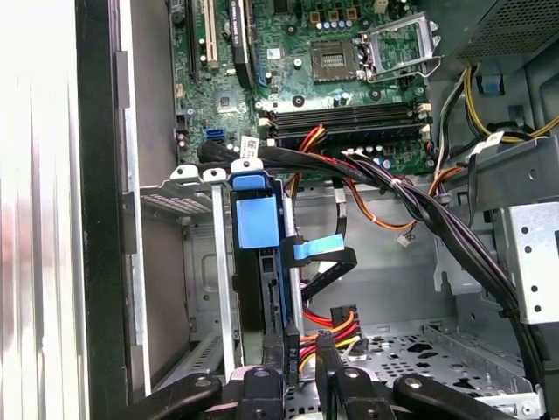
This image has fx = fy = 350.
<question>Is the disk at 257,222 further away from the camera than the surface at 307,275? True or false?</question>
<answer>False</answer>
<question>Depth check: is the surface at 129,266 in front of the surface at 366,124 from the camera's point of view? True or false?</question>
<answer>True</answer>
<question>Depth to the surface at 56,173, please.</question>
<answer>About 34.9cm</answer>
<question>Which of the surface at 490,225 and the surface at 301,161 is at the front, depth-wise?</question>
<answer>The surface at 301,161</answer>
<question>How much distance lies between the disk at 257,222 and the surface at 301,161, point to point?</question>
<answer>About 9.1cm</answer>
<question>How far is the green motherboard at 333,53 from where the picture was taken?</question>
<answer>About 33.8cm</answer>
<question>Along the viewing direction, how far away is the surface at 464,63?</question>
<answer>About 31.6cm</answer>
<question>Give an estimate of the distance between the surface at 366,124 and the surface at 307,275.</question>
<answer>About 15.3cm</answer>
